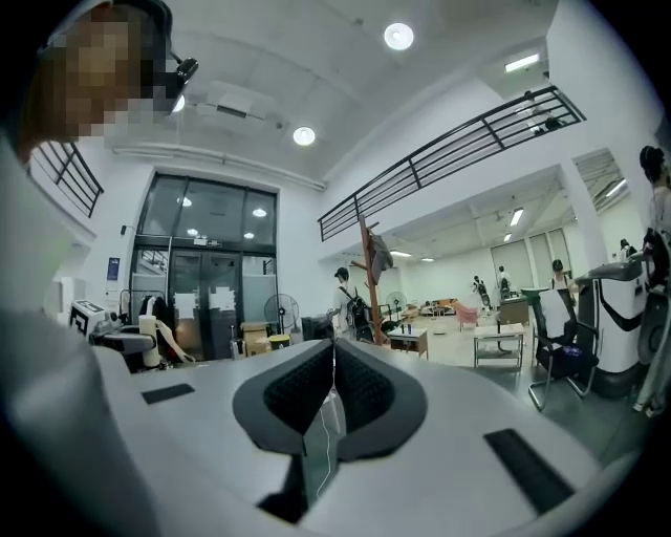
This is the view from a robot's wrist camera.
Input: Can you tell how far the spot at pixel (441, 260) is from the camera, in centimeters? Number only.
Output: 664.8
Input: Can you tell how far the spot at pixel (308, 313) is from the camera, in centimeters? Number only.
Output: 407.9
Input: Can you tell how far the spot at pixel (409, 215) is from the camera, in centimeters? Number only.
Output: 250.8
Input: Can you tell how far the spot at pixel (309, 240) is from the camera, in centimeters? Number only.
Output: 456.6
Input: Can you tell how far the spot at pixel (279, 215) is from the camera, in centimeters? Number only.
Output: 413.2
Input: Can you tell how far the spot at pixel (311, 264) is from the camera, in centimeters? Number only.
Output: 446.0
